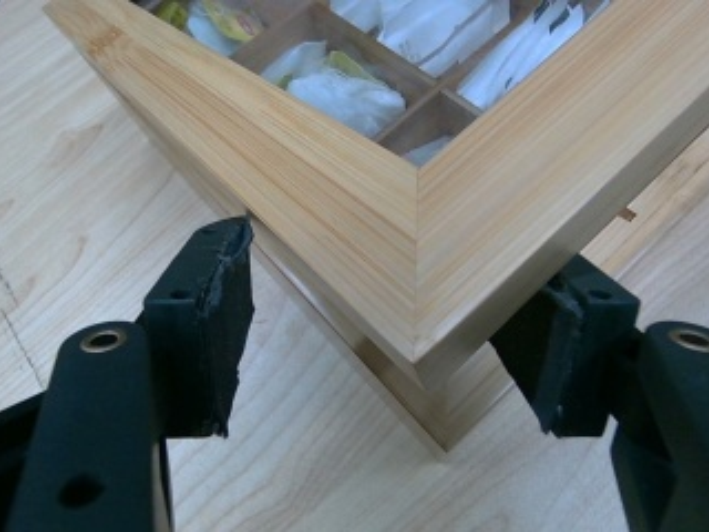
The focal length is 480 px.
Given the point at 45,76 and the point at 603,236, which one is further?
the point at 45,76

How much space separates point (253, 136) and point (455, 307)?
6.7cm

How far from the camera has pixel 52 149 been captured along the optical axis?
279 mm

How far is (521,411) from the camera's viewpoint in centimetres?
18.5

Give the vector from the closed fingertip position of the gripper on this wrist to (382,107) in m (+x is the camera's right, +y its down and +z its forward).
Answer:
(0.005, -0.058, 0.060)

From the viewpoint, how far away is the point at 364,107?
0.17 meters

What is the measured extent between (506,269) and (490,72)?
105mm

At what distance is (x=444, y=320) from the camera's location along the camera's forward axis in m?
0.08

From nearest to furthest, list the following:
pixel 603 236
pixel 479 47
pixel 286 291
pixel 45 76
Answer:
pixel 603 236
pixel 479 47
pixel 286 291
pixel 45 76

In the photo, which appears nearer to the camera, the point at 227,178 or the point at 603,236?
the point at 227,178

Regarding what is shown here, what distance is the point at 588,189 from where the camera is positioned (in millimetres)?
80

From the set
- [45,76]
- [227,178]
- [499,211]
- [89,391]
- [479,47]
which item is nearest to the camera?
[89,391]

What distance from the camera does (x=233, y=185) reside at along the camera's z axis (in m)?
0.11

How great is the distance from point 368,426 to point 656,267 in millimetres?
133

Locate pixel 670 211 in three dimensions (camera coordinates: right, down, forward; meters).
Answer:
(0.084, -0.015, 0.131)

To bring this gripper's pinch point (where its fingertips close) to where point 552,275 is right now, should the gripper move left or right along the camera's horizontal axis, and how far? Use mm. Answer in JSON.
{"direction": "right", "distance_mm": 30}

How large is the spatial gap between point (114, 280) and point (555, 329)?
0.713 feet

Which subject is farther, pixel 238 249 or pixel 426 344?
pixel 238 249

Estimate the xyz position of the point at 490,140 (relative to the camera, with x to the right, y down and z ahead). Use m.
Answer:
(0.025, -0.023, 0.091)

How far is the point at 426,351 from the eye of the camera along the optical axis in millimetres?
75

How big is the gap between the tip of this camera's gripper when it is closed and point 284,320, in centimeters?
11.0

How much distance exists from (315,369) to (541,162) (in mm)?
141

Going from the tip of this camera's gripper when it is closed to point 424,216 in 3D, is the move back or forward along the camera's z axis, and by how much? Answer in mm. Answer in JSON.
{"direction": "back", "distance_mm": 25}

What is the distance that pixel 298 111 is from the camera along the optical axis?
11.3 centimetres

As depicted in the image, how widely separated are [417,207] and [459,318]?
0.076 feet

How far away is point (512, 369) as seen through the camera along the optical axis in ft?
0.32

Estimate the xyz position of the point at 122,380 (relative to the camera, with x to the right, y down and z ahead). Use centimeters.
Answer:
(-3.1, 1.5, 6.4)
